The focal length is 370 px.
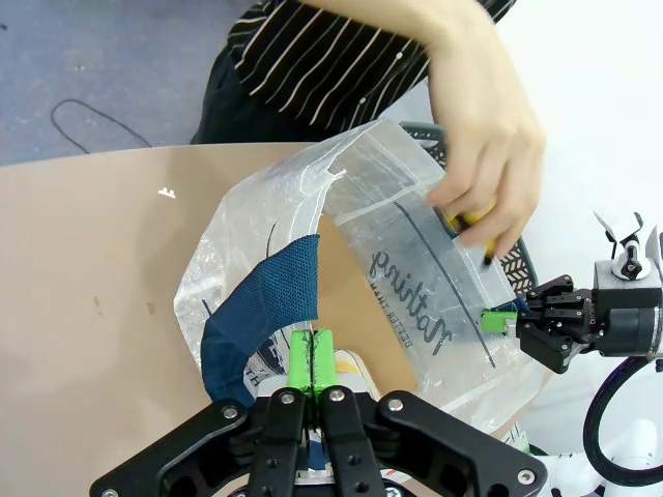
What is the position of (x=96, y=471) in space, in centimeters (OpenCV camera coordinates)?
(-23.1, 19.4, 26.6)

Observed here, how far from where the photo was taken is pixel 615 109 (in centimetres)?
96.1

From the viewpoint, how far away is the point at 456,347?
0.32m

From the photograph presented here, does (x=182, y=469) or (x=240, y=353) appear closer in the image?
(x=182, y=469)

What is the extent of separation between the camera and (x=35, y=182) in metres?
0.31

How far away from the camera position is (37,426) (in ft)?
0.81

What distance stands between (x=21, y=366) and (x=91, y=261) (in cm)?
13.4

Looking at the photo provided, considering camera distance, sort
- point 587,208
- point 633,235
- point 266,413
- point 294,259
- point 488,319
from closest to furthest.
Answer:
point 266,413, point 294,259, point 633,235, point 488,319, point 587,208

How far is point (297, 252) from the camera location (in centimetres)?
14.1

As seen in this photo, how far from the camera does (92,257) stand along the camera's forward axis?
33.4cm

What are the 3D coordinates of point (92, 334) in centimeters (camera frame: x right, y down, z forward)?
(-24.4, 6.7, 31.2)

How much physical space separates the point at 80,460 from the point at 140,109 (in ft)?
4.99

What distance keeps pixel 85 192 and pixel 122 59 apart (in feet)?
5.07

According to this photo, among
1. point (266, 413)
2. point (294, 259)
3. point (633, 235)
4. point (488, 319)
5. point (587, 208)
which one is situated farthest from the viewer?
point (587, 208)

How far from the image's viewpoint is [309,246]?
0.463 ft

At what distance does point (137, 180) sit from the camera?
15.23 inches

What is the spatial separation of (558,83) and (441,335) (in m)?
1.30

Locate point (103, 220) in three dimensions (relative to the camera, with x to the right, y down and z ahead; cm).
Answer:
(-25.8, -5.2, 35.1)

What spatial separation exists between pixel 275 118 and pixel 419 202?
0.39 metres

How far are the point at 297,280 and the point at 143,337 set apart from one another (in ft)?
0.92

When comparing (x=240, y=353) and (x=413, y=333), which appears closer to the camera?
(x=240, y=353)

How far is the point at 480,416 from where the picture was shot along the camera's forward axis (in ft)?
1.00

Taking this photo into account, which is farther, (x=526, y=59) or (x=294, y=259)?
(x=526, y=59)
